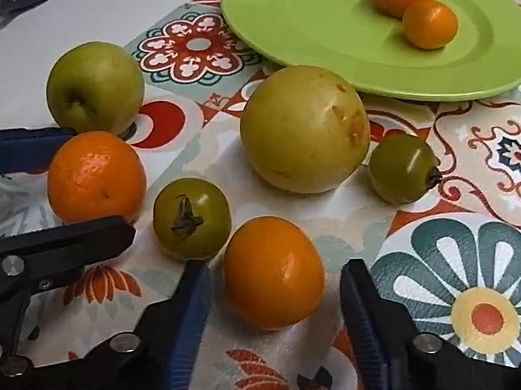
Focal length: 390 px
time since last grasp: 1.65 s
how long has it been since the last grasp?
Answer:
it's been 1.65 s since the last grasp.
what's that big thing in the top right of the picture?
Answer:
it's a green plate.
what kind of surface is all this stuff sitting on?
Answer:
a colorful patterned cloth
What's the minimum gripper opening that fits around the smaller orange fruit seen at (274, 273)? Answer in a sentence.
Answer:
The true width of the smaller orange fruit seen at (274, 273) is 1.2 in.
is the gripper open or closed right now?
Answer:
the gripper is open.
